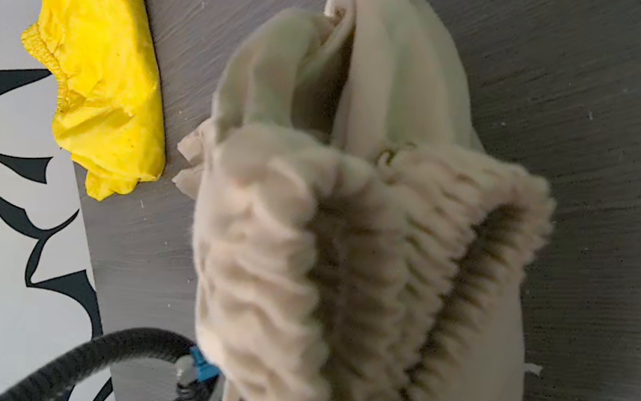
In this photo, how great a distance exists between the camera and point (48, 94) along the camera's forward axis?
85.6cm

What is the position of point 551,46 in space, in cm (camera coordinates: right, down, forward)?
(11.1, -7.0, 23.3)

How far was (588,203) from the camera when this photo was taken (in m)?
0.236

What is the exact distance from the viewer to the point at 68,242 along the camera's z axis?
0.870 meters

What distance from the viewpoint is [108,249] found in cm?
75.8

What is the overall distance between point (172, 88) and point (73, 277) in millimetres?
485

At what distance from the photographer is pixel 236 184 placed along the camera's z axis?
6.5 centimetres

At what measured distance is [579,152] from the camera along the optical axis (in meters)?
0.234

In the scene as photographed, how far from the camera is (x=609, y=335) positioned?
24.2 centimetres

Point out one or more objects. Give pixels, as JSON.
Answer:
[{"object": "gathered waistband", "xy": [326, 259]}]

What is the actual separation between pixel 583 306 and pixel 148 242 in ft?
1.700

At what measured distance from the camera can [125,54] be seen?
1.762ft

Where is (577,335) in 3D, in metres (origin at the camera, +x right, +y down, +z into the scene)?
(0.127, 0.061, 0.254)

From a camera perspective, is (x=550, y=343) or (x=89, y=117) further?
(x=89, y=117)

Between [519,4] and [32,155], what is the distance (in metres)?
0.831

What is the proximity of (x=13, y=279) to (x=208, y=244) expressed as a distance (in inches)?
34.82
